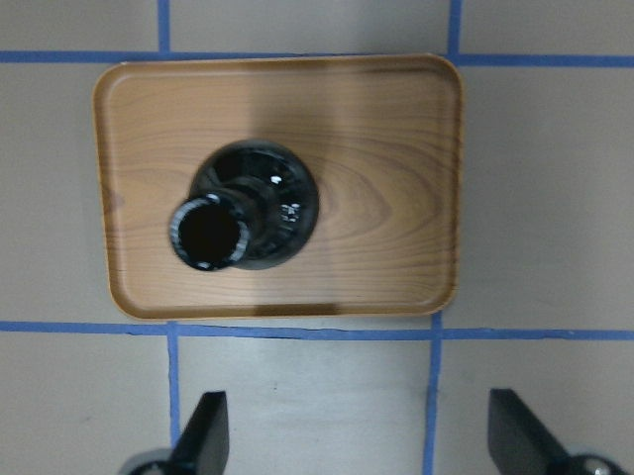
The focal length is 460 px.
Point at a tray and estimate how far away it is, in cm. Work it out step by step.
Pixel: (372, 123)
Endpoints: (102, 192), (459, 183)
Size in the image = √((459 - 102)² + (192 - 183)²) = 357 px
Actual size ≈ 31.2 cm
Distance = focal length · actual size / size in the image = 460 · 31.2 / 357 = 40.2 cm
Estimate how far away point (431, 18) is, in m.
0.380
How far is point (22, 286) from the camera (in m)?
0.422
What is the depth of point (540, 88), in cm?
38.8
